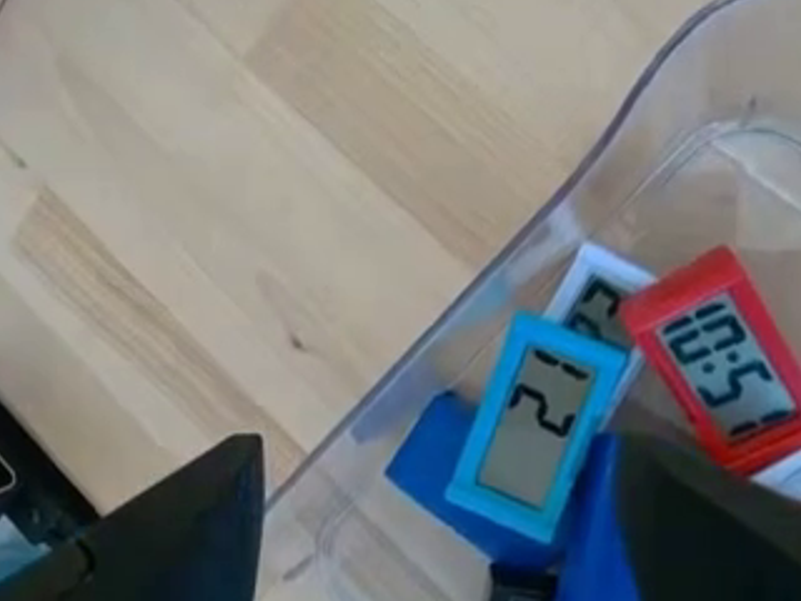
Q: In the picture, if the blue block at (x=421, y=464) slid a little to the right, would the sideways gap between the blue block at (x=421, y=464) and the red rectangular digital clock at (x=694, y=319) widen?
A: no
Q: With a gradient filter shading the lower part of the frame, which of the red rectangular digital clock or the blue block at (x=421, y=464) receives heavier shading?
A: the blue block
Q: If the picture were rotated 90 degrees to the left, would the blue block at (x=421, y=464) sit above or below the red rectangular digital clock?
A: below
